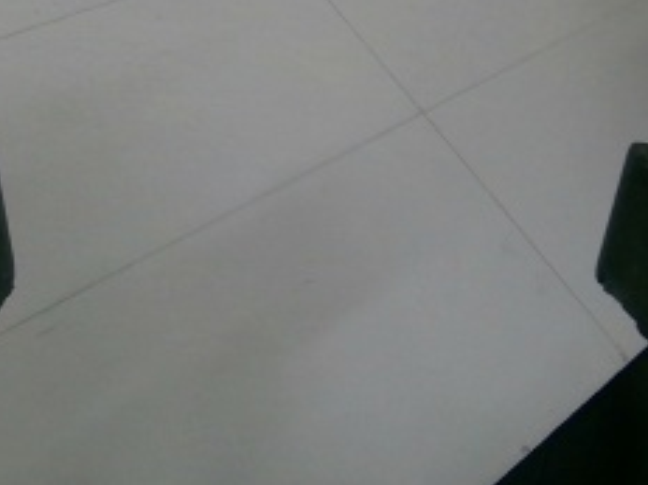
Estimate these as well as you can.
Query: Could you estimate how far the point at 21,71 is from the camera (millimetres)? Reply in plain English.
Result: Seen from the camera, the point at 21,71 lies at a depth of 188 millimetres.
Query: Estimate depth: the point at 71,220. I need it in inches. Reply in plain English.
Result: Seen from the camera, the point at 71,220 lies at a depth of 7 inches.
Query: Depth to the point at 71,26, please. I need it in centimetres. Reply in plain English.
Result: The depth of the point at 71,26 is 20 centimetres.
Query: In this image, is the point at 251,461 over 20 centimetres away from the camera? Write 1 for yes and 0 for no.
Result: 0
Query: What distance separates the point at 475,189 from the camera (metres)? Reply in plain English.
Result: The depth of the point at 475,189 is 0.22 metres.
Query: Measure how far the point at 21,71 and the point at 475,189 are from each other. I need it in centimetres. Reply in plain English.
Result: As the crow flies, the point at 21,71 to the point at 475,189 is 16 centimetres.
